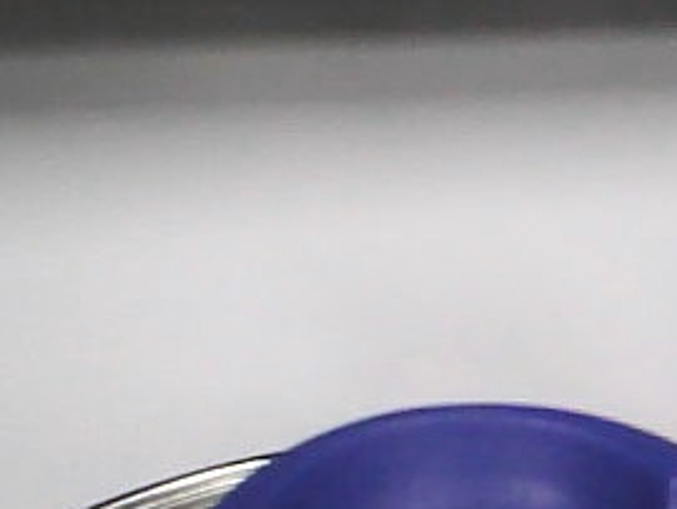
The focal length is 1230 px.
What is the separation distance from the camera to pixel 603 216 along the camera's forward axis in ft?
1.292

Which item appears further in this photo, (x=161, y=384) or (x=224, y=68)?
(x=161, y=384)

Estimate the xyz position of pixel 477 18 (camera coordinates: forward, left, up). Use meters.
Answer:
(0.365, -0.041, 0.069)

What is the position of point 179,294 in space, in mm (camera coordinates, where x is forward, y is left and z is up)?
(375, 46, -12)

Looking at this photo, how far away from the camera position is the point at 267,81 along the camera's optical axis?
359 mm

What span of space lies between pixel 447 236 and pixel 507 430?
26.0 cm

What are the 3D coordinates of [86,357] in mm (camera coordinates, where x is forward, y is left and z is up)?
(376, 72, -30)

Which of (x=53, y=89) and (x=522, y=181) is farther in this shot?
(x=522, y=181)

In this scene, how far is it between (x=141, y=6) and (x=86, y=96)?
29 millimetres

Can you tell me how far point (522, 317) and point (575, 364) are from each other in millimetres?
28

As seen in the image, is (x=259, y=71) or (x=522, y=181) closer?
(x=259, y=71)

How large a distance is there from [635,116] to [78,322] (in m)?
0.179

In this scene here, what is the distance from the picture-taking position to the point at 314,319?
38.6 cm

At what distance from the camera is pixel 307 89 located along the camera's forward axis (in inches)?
14.27

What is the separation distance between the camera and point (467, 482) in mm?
126

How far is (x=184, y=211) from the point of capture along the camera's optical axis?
1.203ft

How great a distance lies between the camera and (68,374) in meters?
0.376

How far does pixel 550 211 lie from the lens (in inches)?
15.33

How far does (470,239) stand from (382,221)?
1.15 inches

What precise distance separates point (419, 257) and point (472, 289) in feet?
0.071

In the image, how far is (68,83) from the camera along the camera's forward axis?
35.0 centimetres
